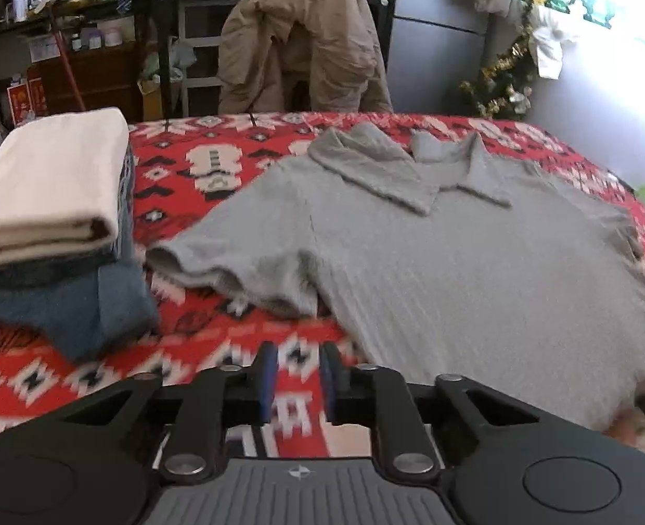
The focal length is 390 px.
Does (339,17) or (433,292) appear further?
(339,17)

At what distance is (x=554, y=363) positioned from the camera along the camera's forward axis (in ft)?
0.78

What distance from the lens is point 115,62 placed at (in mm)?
1308

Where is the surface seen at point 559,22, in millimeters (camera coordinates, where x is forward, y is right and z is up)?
(1017, 882, 867)

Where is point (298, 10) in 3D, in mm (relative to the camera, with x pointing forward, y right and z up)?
(928, -59, 709)

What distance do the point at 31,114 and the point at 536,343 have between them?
6.501 feet

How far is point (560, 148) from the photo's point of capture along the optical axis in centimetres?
63.6

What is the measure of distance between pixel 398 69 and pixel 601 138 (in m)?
0.89

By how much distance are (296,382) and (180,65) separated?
1.70 metres

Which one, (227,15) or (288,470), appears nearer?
(288,470)

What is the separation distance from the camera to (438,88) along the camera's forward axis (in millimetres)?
1596

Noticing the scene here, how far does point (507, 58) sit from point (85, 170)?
5.235 ft

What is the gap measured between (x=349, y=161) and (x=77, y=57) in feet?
5.00

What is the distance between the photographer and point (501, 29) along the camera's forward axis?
1.36m

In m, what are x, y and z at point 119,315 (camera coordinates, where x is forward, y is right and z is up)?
(0.200, -0.115, -0.030)

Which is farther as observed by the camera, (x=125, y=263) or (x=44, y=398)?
(x=125, y=263)

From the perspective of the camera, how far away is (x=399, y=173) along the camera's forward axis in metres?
0.43

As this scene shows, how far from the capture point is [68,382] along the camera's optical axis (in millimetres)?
190

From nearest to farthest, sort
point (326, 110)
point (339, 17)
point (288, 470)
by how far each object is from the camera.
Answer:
point (288, 470) → point (339, 17) → point (326, 110)

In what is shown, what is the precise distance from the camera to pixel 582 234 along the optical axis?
386 mm

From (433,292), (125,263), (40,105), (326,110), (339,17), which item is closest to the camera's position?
(125,263)

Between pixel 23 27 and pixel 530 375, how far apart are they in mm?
2009

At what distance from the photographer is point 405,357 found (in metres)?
0.23
